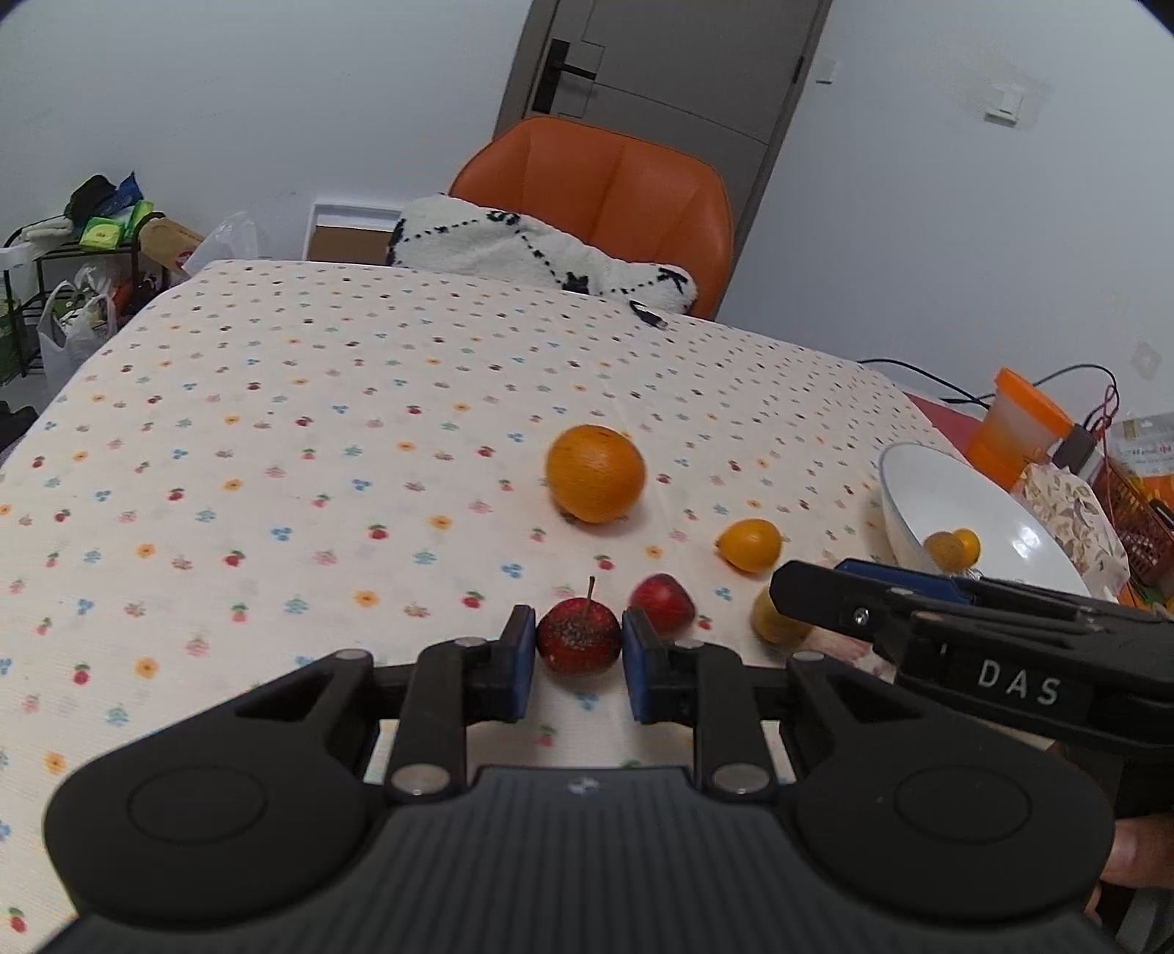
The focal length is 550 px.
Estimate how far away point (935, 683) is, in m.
0.101
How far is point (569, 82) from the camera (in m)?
1.239
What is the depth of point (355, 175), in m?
1.287
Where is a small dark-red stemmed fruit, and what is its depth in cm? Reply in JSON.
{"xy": [577, 635], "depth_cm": 14.7}
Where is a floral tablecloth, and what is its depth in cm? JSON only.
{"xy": [293, 456], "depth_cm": 21.2}
